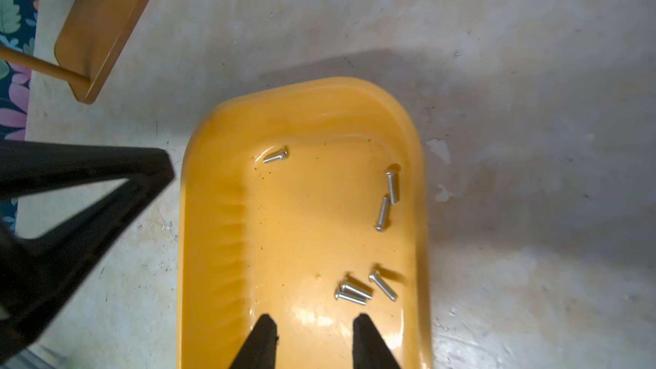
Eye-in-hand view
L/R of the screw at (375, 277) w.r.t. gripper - Right.
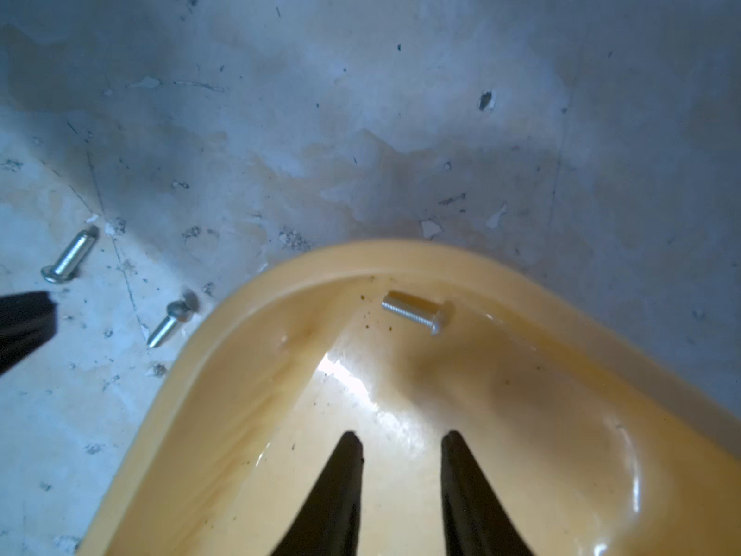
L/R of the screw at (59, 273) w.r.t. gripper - Left.
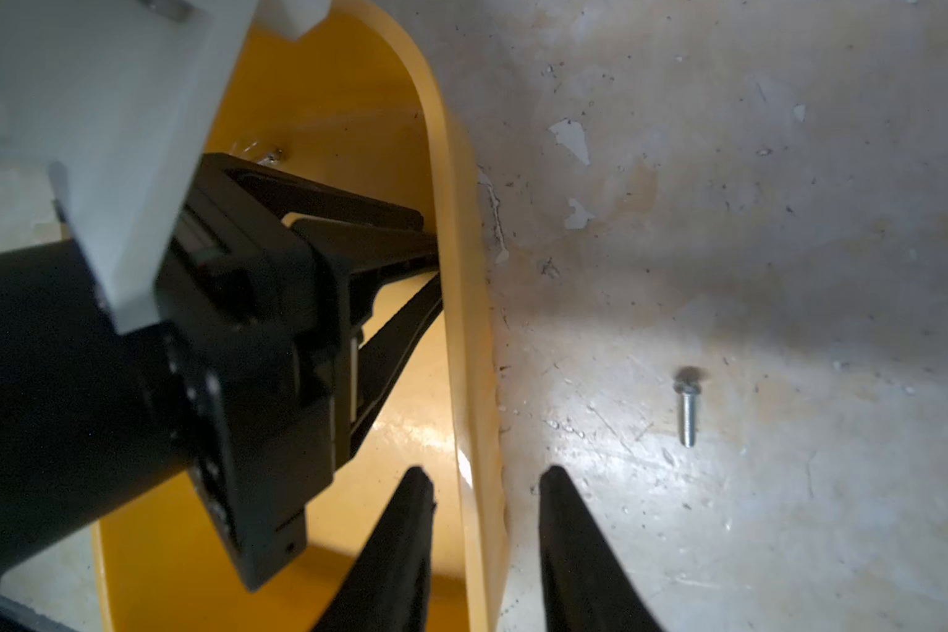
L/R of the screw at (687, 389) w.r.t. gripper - Right.
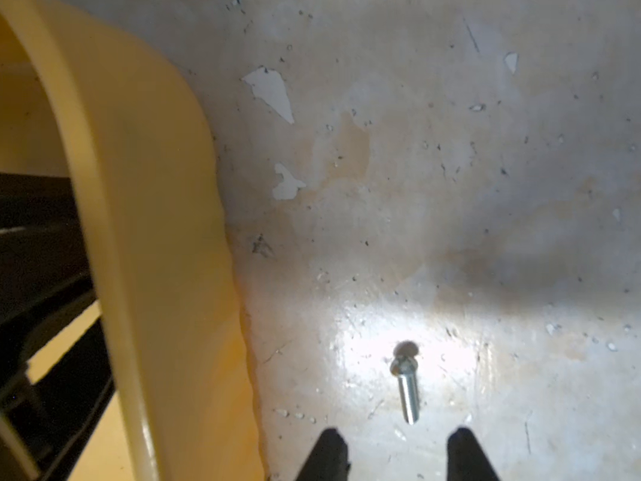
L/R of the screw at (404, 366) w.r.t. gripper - Right.
